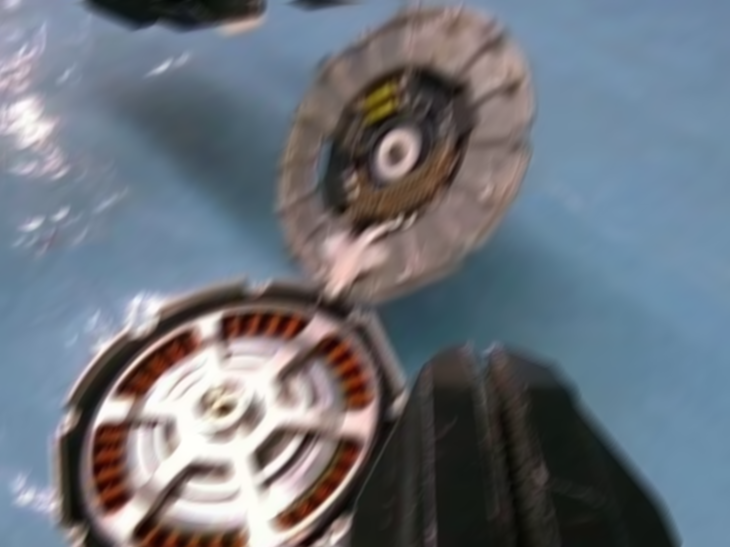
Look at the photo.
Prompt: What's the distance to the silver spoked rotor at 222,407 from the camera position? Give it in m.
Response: 0.172 m

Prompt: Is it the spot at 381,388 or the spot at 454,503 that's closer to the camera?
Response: the spot at 454,503

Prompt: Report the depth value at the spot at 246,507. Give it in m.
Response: 0.156 m

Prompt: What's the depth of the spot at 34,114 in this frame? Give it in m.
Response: 0.355 m

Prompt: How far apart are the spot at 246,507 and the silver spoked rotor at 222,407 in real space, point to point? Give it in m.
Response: 0.027 m

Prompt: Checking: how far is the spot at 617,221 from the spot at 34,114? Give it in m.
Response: 0.292 m

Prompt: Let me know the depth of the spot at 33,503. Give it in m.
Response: 0.202 m

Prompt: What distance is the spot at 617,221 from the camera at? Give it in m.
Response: 0.237 m

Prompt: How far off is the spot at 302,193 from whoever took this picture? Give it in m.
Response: 0.211 m

